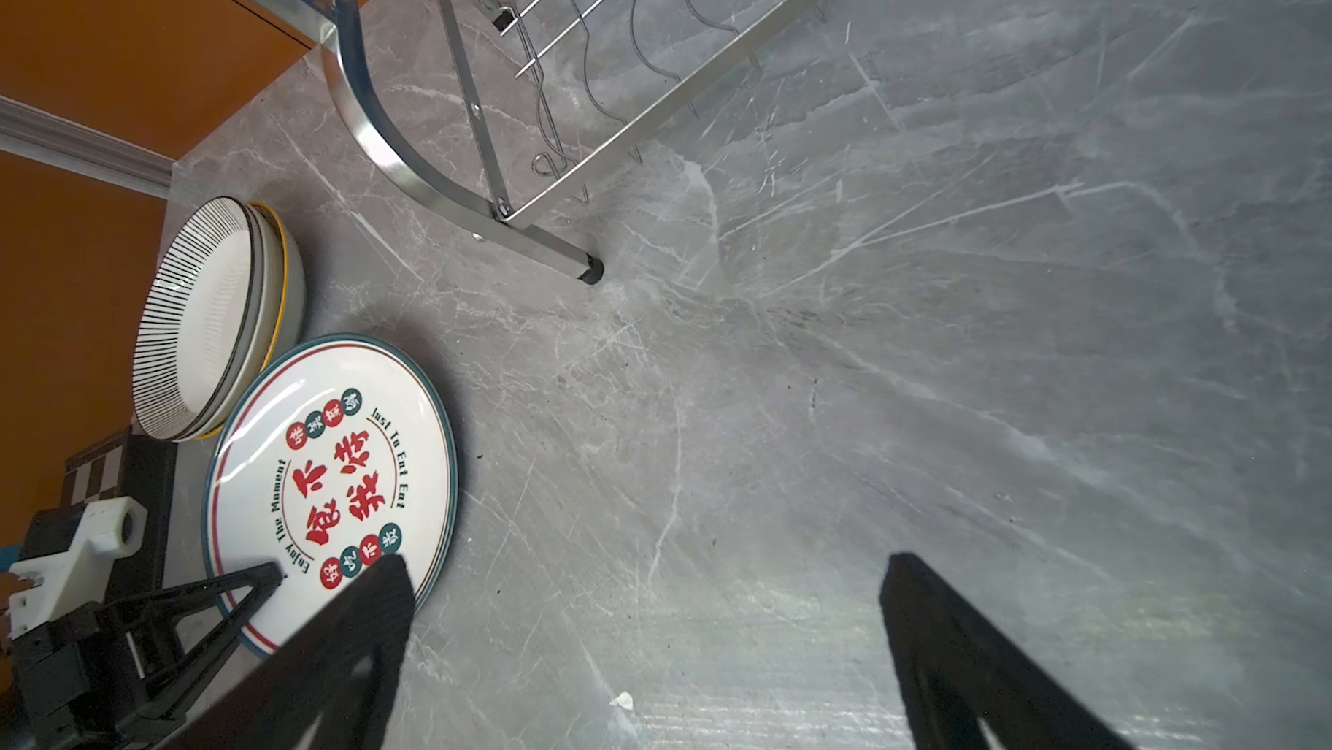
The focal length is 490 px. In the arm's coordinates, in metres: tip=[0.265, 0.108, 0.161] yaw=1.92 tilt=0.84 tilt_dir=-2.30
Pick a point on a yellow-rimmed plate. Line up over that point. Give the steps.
Yellow-rimmed plate: pixel (290, 284)
Going straight down, the gripper lands at: (814, 502)
Offset right in the picture: about -0.408 m
Offset up in the picture: about 0.140 m
Picture right, in the arm's axes = (cos(yaw), sin(yaw)) = (cos(1.92), sin(1.92)) = (-0.342, 0.940)
Picture up, in the arm's axes = (-sin(yaw), cos(yaw)) = (-0.940, -0.342)
Move = offset right * picture right + offset up * picture up = -0.408 * (-0.342, 0.940) + 0.140 * (-0.940, -0.342) = (0.008, -0.431) m
Target = tip + move = (0.265, 0.108) + (0.008, -0.431) = (0.273, -0.323) m
Distance to move = sqrt(0.008^2 + (-0.431)^2) = 0.431 m
Lined up before the move (within 0.02 m)? 0.431 >= 0.02, so no
